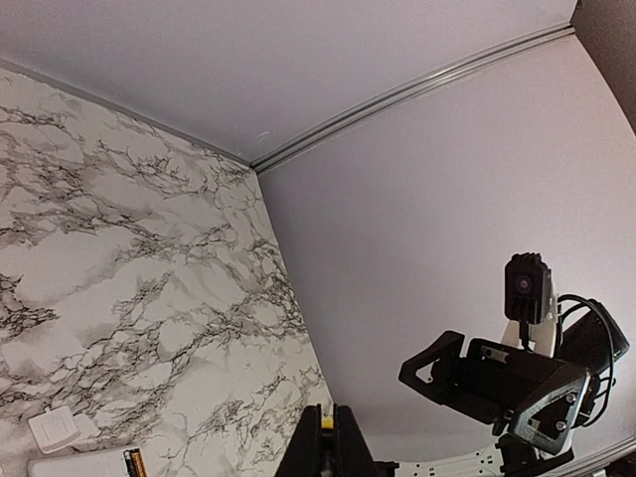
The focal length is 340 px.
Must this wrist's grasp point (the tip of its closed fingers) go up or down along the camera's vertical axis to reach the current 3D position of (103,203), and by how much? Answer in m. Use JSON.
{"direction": "up", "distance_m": 0.109}

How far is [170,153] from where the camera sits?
1.796 ft

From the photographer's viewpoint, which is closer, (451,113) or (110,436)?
(110,436)

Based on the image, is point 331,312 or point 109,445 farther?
point 331,312

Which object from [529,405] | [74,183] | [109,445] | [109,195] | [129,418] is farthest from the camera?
[109,195]

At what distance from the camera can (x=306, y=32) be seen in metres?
0.491

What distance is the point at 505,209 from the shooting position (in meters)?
0.666

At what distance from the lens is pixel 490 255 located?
2.176ft

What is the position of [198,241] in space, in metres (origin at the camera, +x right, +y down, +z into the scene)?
(-0.211, -0.006, 0.536)

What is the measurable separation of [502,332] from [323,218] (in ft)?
1.636

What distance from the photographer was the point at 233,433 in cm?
42.4

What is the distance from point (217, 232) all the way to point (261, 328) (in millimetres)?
197

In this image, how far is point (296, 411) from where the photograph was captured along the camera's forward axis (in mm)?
586

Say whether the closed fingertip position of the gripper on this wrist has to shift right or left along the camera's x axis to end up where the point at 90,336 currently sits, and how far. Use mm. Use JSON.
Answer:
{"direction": "left", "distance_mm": 256}

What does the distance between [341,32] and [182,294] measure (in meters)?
0.512

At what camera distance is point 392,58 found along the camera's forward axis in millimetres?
626

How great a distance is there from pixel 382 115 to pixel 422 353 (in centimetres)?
67.5

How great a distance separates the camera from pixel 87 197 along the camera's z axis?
1.163 feet

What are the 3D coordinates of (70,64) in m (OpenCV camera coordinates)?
(-0.371, -0.265, 0.343)

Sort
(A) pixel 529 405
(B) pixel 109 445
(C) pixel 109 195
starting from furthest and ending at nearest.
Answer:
(C) pixel 109 195
(B) pixel 109 445
(A) pixel 529 405

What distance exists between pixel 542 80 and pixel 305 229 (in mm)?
712

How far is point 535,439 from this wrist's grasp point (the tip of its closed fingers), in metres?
0.167

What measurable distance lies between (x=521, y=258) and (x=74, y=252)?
0.448 m

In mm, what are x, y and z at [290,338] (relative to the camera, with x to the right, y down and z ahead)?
(-70, 194, 684)

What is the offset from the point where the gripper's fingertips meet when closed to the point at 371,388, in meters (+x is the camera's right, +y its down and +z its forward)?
(0.111, 0.287, 0.654)

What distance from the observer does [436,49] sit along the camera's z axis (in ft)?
2.060
